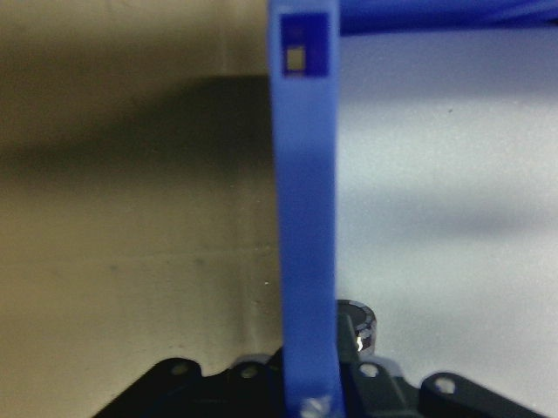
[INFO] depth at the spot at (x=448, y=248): 29.1cm
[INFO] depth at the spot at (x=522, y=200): 28.3cm
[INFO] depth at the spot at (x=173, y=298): 28.9cm
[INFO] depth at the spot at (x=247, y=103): 25.2cm
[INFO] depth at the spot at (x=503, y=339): 32.1cm
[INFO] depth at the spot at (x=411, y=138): 26.1cm
